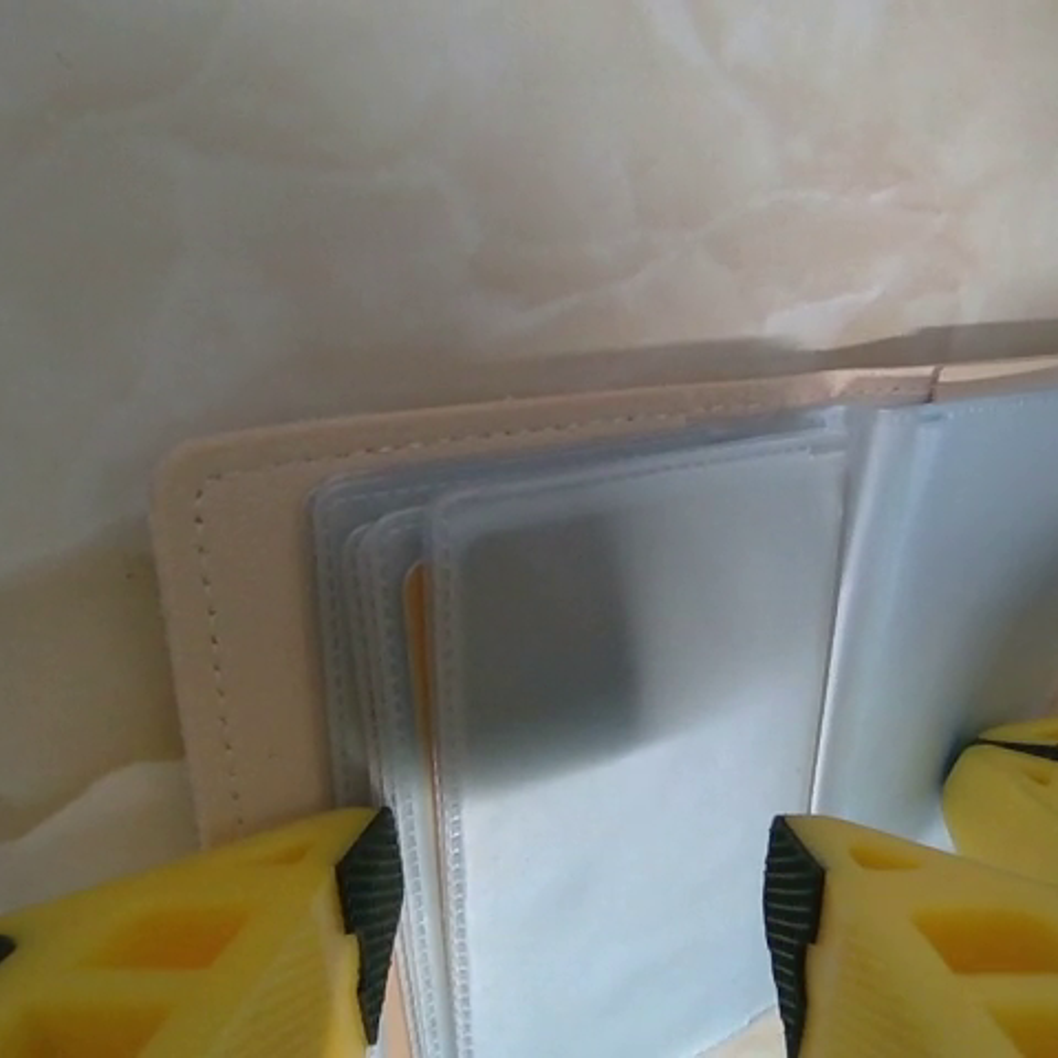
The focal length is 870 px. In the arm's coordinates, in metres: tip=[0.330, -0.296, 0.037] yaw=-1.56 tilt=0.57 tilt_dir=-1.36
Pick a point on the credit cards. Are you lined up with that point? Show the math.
Credit cards: pixel (417, 664)
Where the gripper would land: (515, 779)
Gap right in the picture ≈ -0.011 m
Gap up in the picture ≈ 0.019 m
Picture right, in the arm's axes = (cos(yaw), sin(yaw)) = (cos(-1.56), sin(-1.56)) = (0.011, -1.000)
Picture up, in the arm's axes = (-sin(yaw), cos(yaw)) = (1.000, 0.011)
Move = gap right × picture right + gap up × picture up = -0.011 × (0.011, -1.000) + 0.019 × (1.000, 0.011) = (0.019, 0.011) m
Target = tip + move = (0.330, -0.296) + (0.019, 0.011) = (0.349, -0.285) m
Length of the move = √(0.019² + 0.011²) = 0.022 m
Lined up (within 0.02 m)? 0.022 ≥ 0.02, so no
